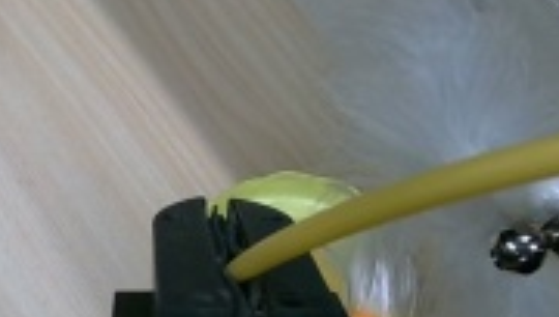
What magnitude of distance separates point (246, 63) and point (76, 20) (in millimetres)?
96

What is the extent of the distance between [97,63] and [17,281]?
0.408 ft

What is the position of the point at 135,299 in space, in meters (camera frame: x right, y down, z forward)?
(-0.022, 0.021, 0.098)

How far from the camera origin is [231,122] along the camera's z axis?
13.94 inches

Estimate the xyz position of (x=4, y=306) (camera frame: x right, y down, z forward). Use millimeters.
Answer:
(-145, 77, 334)

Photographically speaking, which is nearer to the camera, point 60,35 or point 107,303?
point 107,303

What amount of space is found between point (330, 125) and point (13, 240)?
0.18m

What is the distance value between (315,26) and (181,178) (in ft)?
0.33

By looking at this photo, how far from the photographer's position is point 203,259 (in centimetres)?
9.3

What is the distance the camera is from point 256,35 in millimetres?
363

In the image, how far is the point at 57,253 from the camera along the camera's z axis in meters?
0.34

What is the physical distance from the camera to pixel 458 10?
0.730ft

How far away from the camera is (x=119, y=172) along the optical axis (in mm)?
348

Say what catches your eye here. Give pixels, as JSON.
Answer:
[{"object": "white feather", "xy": [433, 76]}, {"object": "yellow wand", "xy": [495, 169]}]

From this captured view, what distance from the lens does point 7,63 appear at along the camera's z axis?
0.36m

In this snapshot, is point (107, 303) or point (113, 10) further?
point (113, 10)

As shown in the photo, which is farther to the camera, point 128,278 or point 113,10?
point 113,10

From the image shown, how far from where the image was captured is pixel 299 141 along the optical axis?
13.92 inches
